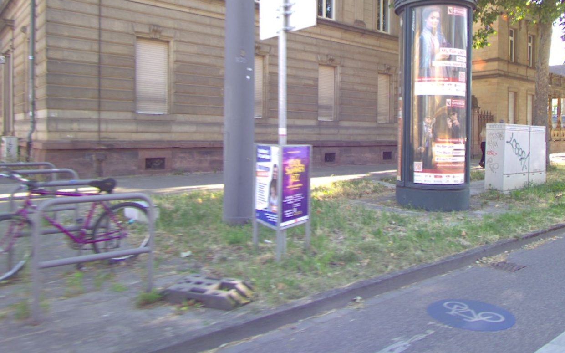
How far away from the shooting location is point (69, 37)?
11781 millimetres

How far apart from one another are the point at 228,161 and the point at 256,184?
49.3 inches

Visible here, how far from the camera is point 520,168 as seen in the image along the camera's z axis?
11099mm

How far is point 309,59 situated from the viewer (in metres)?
16.6

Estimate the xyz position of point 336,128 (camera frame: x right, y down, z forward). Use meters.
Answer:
(2.16, -1.81, 17.66)

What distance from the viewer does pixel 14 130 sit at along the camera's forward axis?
1579 cm

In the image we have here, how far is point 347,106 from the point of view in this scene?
17883 millimetres

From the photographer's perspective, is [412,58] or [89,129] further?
[89,129]

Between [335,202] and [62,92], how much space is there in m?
7.94

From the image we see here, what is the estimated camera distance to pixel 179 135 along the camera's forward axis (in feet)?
45.4

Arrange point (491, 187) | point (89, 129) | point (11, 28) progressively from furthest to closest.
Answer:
point (11, 28), point (89, 129), point (491, 187)

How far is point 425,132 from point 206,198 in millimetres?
4396

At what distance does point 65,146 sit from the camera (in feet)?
39.0

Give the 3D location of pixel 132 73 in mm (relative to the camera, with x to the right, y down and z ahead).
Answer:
(-4164, -2772, 12777)

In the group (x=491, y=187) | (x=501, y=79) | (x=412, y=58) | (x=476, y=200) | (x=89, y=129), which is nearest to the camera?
(x=412, y=58)

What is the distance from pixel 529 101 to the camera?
27755mm

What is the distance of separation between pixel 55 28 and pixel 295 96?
25.8 ft

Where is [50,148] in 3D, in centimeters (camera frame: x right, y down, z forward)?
(-579, -71, 1179)

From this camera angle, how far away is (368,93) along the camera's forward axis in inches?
733

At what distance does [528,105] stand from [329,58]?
57.6ft

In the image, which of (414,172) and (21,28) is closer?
(414,172)

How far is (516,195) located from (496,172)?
89 cm

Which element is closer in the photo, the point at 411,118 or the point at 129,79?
the point at 411,118
